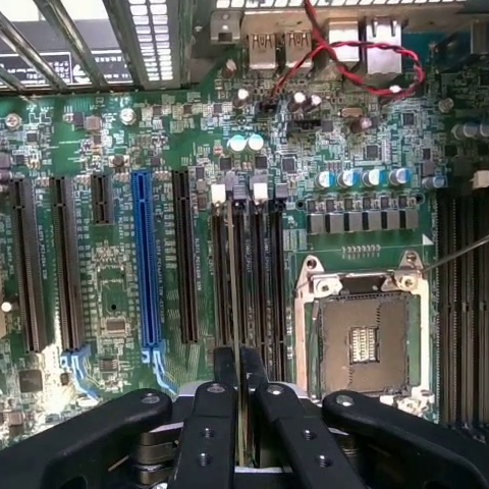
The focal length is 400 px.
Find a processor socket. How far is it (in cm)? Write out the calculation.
Location: (367, 340)
Opposite edges: (293, 331), (429, 327)
Span in pixels = sqrt((429 - 293)**2 + (331 - 327)**2) = 136 px
Real span ~ 7.8 cm
Depth = focal length * real span / span in pixels = 400 * 7.8 / 136 = 22.9 cm
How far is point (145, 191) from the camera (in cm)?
20.3
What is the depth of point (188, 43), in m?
0.167
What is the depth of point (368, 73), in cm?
18.6
